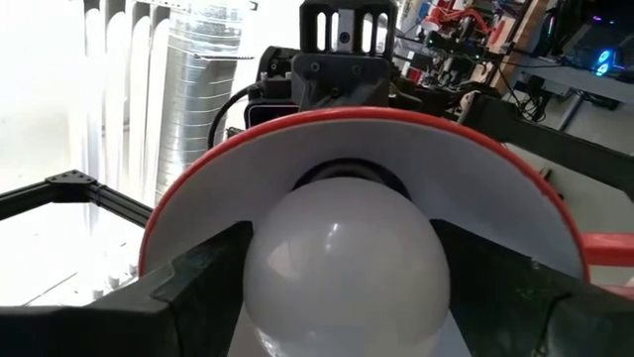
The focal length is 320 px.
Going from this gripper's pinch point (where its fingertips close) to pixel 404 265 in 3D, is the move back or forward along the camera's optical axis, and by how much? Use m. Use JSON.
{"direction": "back", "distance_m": 0.038}

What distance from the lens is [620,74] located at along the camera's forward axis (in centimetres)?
150.9

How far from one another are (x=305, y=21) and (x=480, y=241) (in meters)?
0.162

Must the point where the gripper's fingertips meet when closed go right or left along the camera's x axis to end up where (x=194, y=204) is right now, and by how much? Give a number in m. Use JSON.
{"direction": "left", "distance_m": 0.050}

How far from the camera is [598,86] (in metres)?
1.420

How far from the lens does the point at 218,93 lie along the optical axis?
2563 millimetres

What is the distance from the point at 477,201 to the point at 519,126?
1.390ft

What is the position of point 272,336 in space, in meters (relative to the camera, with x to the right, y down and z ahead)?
(-0.010, 0.037, 0.075)

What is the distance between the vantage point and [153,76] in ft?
7.257

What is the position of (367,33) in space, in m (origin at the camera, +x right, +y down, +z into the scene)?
(0.029, -0.085, 0.187)

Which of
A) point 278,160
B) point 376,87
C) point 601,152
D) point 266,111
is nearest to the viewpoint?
point 278,160

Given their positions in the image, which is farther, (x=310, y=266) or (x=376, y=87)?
(x=376, y=87)

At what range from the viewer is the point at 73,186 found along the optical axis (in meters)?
0.634

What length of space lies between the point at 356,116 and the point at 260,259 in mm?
44

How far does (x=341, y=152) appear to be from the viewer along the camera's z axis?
0.095 m

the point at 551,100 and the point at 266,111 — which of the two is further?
the point at 551,100

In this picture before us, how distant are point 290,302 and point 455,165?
0.059 metres

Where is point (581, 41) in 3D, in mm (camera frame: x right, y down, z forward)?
(1340, -692, 1599)

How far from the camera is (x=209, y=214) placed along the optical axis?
0.107m

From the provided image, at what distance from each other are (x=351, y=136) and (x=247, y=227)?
4.1 centimetres

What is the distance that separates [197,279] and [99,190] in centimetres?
70.4

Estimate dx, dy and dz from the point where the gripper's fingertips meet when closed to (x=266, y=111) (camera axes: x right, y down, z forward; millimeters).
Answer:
(-48, -68, 130)

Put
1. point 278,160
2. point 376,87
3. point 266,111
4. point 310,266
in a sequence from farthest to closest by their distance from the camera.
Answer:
point 266,111 → point 376,87 → point 278,160 → point 310,266

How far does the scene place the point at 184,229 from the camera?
0.107 meters

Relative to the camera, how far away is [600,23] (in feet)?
5.059

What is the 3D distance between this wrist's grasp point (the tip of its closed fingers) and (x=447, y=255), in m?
0.032

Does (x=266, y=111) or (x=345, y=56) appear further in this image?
(x=266, y=111)
